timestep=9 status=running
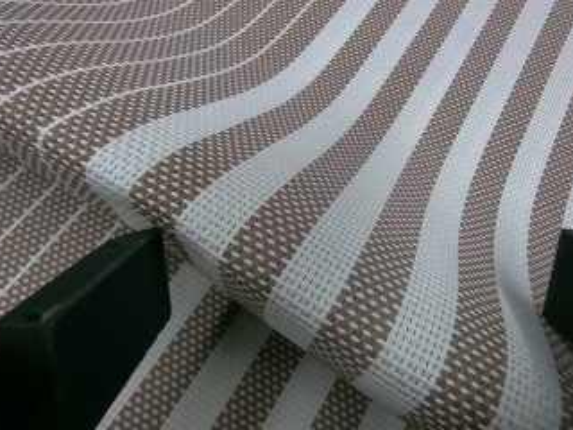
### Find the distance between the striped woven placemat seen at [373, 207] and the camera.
About 4.2 inches.

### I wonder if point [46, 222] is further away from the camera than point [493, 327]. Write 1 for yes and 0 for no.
1

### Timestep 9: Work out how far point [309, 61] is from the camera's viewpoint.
About 6.5 inches.

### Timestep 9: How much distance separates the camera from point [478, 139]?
About 5.7 inches.

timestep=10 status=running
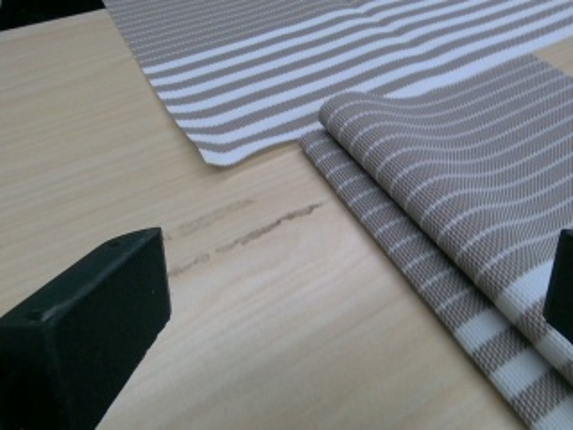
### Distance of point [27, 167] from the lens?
About 10.8 inches.

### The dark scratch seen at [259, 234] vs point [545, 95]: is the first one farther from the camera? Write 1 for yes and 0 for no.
0

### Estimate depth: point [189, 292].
About 8.1 inches.

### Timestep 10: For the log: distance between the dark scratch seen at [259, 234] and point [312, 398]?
About 3.7 inches.

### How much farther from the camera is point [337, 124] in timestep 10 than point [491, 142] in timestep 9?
3.9 inches.

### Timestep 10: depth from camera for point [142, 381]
About 7.1 inches.

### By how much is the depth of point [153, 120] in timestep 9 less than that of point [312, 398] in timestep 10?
2.5 inches.

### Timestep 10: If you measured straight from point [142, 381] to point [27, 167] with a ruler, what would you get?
About 7.0 inches.

